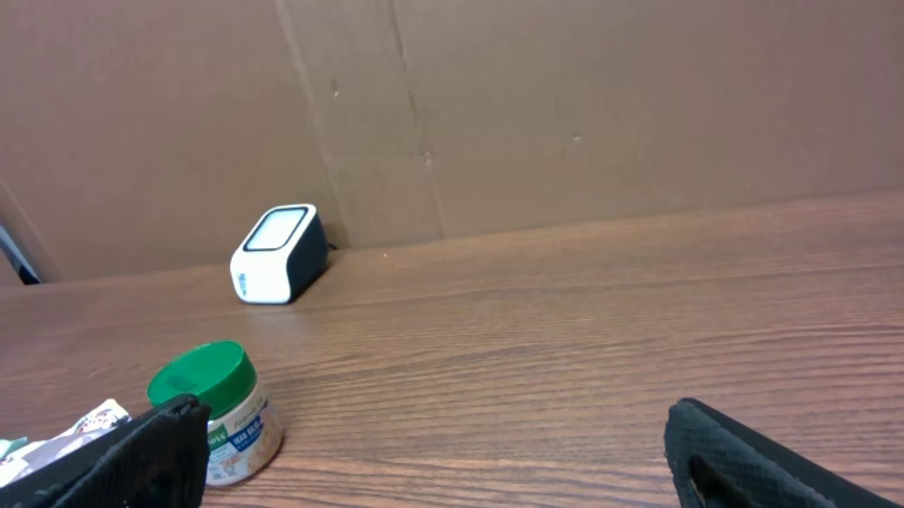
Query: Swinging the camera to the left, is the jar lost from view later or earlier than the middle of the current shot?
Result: later
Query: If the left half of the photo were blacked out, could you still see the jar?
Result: no
